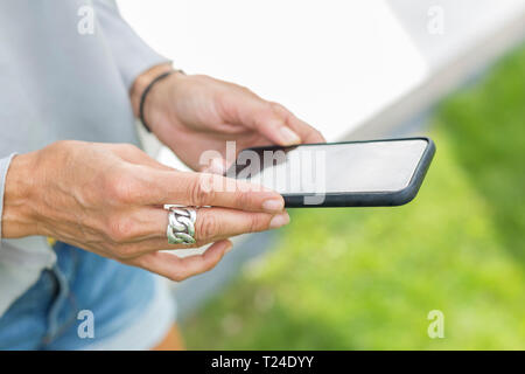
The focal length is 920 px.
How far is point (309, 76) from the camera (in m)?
0.84
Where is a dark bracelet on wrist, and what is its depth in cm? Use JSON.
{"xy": [146, 92], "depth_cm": 69.3}
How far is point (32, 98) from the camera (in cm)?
63.0
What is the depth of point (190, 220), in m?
0.56
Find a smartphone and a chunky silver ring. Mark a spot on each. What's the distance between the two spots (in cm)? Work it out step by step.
Smartphone: pixel (338, 172), depth ≈ 58.5 cm
Chunky silver ring: pixel (181, 224), depth ≈ 55.8 cm
Difference across the image ≈ 10.3 cm
Depth difference = 58.5 − 55.8 = 2.7 cm
Distance = √(difference across the image² + depth difference²) = √(10.3² + 2.7²) = 10.6 cm
